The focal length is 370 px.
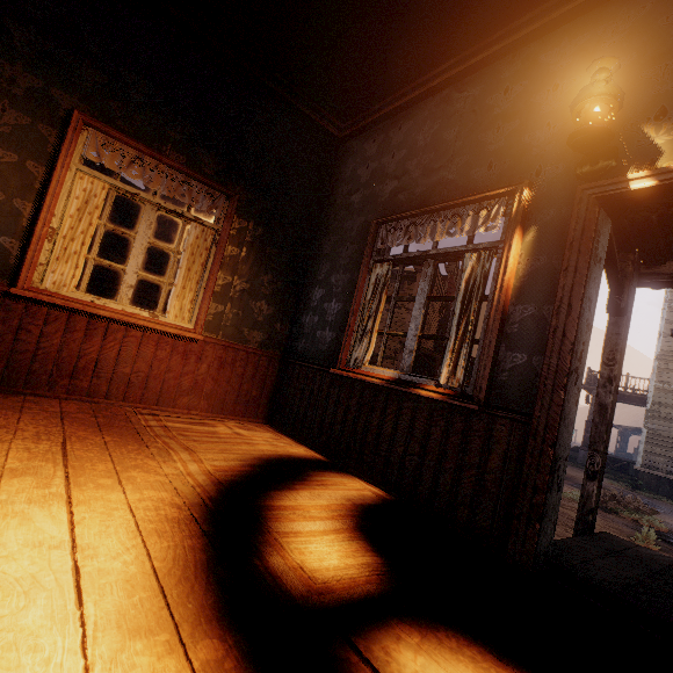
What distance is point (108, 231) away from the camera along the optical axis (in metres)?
47.1

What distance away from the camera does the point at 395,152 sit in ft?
13.1

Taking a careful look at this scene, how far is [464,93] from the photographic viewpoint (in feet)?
11.3

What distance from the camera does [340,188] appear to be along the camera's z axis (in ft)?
15.3

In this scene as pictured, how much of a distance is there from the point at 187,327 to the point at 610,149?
3.73 metres

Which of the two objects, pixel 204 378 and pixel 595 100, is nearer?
pixel 595 100

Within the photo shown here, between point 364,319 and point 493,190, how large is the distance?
152 centimetres

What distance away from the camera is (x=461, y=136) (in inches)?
131

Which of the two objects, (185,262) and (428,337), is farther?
(185,262)

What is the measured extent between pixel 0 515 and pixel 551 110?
12.7ft

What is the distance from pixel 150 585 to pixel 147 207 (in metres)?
3.38

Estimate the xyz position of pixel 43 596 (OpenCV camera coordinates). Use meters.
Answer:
(-0.82, 0.73, 1.02)

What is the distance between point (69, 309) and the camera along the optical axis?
320cm

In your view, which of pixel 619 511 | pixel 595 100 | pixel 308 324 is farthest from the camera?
pixel 619 511

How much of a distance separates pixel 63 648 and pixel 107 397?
2977 mm

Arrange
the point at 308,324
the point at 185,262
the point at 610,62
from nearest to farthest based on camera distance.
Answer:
the point at 610,62, the point at 185,262, the point at 308,324

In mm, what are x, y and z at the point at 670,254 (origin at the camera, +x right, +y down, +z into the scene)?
(3282, -809, 3764)

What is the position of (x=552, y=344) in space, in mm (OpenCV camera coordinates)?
(1284, 43, 2252)

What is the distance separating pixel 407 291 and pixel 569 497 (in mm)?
10712

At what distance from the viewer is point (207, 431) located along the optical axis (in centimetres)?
327

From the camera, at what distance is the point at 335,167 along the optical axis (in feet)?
16.0

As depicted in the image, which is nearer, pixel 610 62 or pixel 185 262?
pixel 610 62

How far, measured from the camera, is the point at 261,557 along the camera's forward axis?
4.93 feet
